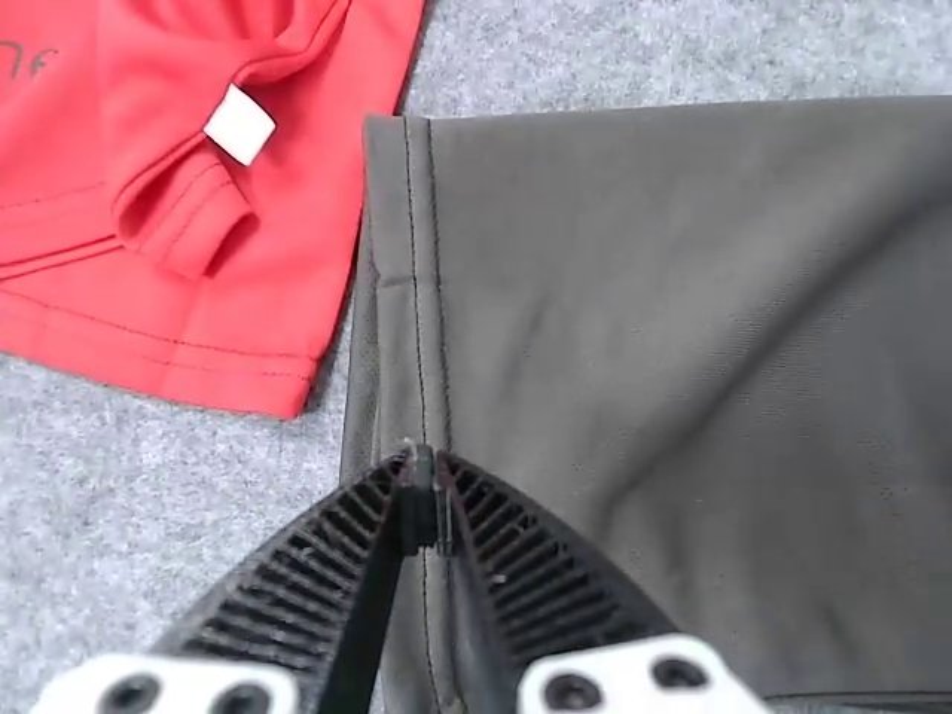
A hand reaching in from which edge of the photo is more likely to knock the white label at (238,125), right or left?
left
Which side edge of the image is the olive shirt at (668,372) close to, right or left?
right
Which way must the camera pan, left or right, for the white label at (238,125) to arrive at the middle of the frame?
left
